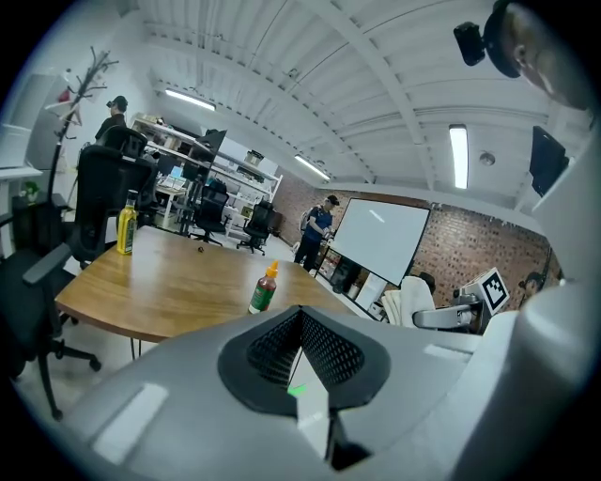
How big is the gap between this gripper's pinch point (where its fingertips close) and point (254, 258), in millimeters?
739

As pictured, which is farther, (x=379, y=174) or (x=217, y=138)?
(x=379, y=174)

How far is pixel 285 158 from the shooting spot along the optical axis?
3.938m

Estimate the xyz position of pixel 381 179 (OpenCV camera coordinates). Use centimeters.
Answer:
(211.5, -149.2, 325.2)

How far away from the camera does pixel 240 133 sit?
312.4 cm

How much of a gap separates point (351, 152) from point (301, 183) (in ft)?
11.335

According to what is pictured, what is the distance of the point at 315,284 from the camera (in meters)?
0.799

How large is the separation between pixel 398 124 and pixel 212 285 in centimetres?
270.0

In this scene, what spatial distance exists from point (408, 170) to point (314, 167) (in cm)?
219.3

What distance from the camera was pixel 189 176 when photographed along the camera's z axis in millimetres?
1720

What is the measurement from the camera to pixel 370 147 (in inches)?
88.83

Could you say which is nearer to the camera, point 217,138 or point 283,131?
point 217,138

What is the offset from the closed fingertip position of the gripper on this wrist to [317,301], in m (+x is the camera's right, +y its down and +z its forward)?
(0.072, 0.240, 0.503)

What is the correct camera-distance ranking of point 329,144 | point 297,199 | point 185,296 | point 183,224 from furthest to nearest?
point 297,199 → point 329,144 → point 183,224 → point 185,296

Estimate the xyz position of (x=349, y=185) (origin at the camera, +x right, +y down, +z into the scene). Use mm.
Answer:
(1462, -1530, 3936)

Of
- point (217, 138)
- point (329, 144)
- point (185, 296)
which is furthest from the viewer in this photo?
point (329, 144)

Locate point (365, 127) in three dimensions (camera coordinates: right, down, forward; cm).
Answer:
(107.9, -181.7, 187.4)

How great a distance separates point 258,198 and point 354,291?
316.1 cm

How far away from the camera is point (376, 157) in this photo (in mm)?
2547

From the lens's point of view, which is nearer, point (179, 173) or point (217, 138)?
point (217, 138)

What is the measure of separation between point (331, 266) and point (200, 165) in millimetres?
3225

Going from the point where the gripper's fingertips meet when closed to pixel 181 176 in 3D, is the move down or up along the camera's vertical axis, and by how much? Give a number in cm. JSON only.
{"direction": "up", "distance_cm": 110.5}

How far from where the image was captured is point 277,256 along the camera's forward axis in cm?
345.3

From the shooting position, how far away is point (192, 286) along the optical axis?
0.359 meters

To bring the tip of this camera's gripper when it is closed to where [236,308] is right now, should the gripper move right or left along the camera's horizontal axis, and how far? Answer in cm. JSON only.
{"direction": "left", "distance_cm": 19.3}

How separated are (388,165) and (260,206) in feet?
9.739

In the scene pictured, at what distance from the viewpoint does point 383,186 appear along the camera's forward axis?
10.303 ft
